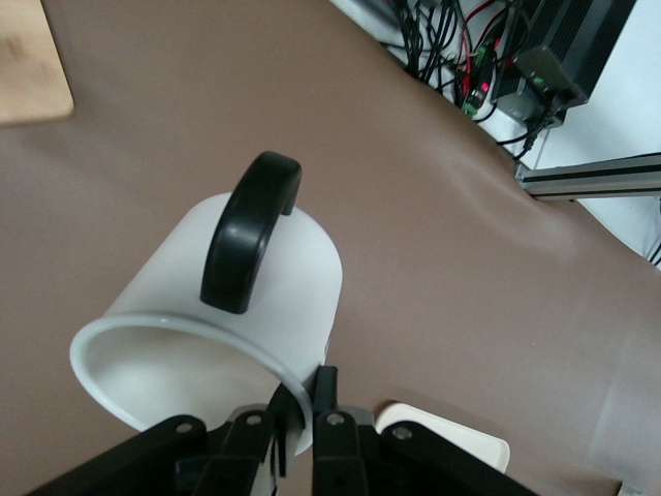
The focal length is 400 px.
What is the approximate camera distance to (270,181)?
0.13m

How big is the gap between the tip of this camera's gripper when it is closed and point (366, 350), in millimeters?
410

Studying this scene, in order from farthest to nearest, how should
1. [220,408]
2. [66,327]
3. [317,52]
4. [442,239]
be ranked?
[442,239], [317,52], [66,327], [220,408]

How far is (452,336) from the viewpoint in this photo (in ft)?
2.09

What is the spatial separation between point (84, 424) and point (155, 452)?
39.7 cm

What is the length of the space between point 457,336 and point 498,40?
0.47 m

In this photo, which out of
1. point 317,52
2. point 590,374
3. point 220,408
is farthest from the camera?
point 590,374

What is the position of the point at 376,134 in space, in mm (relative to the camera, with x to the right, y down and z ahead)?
(58, -161, 547)

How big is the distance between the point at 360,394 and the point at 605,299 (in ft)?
1.96

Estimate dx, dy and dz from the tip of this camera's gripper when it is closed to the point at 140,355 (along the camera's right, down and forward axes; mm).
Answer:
(-75, -17, 11)

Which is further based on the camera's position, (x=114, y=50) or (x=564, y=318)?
(x=564, y=318)

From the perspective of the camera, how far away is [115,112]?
0.41m

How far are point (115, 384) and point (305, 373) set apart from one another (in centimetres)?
8.7

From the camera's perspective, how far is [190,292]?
0.13 meters

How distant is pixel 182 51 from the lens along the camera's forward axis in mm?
430

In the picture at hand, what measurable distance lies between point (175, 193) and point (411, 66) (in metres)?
0.36

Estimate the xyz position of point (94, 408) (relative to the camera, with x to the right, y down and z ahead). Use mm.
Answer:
(-250, 163, 414)

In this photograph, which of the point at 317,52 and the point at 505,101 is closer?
the point at 317,52

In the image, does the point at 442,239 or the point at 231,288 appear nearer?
the point at 231,288

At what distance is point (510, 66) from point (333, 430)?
2.126 feet

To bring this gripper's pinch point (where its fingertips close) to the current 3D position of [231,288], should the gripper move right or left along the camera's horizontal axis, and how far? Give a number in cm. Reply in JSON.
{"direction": "left", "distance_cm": 2.1}

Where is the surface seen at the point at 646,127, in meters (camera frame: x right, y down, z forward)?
(0.676, -0.270, 0.859)

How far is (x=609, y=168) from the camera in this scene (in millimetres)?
548

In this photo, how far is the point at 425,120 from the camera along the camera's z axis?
581mm

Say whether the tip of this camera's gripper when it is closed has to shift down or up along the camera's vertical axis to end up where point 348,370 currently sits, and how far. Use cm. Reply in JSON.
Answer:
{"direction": "down", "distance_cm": 10.1}

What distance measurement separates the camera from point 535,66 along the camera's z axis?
0.56 m

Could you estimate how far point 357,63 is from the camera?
0.53 m
